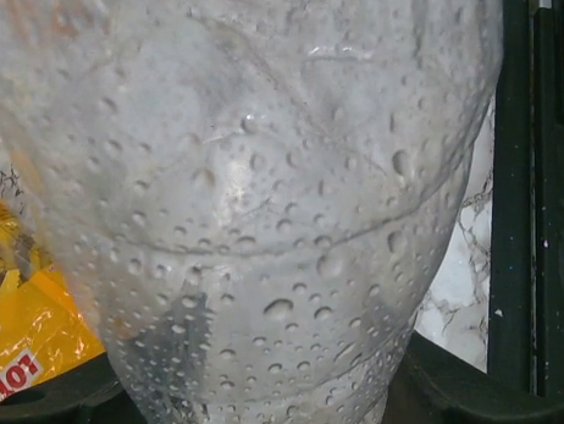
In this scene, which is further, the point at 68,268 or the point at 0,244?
the point at 0,244

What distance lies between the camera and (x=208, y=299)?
6.0 cm

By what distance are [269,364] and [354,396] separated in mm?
23

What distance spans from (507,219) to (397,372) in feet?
0.89

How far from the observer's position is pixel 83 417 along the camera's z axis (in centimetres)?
6.8

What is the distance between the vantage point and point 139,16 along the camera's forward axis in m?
0.05

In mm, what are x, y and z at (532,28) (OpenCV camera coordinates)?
(207, -151, 393)

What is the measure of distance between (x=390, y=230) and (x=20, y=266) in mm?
232

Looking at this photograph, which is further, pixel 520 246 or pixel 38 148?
pixel 520 246

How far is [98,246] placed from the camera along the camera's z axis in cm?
5.9

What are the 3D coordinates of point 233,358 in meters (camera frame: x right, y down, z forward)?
(-0.007, 0.021, 0.066)

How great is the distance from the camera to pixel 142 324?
0.215 ft

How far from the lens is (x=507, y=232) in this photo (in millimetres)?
323

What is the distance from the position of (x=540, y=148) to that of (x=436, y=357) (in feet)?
1.03

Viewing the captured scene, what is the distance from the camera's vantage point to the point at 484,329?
29.3 centimetres

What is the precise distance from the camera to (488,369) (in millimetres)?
287

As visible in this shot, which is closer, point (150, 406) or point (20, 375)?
point (150, 406)
